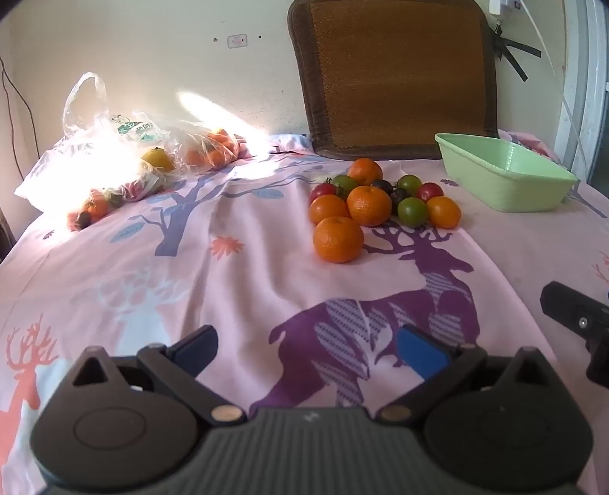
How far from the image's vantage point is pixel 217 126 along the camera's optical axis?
485 mm

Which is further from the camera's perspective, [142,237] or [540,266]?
[142,237]

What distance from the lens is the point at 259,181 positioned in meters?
0.369

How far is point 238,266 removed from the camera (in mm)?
222

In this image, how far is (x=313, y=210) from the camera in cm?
25.6

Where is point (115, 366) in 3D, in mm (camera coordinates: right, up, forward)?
(-61, -37, 70)

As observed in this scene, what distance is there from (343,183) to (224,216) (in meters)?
0.127

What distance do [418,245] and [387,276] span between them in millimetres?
52

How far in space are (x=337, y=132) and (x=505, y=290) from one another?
40.4 centimetres

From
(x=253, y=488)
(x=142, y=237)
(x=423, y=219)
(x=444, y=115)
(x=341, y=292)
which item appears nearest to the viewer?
(x=253, y=488)

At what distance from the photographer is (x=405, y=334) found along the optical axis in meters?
0.124

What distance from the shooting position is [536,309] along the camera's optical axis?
16.0 cm

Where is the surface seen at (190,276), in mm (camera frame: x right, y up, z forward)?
(-92, -23, 218)

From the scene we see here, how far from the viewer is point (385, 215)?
0.816ft

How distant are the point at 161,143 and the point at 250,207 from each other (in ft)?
0.700

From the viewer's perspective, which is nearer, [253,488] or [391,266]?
[253,488]

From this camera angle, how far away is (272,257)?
0.228 m

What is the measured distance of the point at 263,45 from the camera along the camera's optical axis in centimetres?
40.3

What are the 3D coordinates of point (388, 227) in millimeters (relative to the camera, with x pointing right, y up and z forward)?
(77, 19, 254)

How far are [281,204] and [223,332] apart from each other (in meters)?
0.167

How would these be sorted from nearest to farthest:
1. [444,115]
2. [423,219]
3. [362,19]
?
[423,219], [362,19], [444,115]

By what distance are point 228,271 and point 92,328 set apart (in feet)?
0.410

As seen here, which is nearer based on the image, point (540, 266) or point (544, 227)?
point (540, 266)
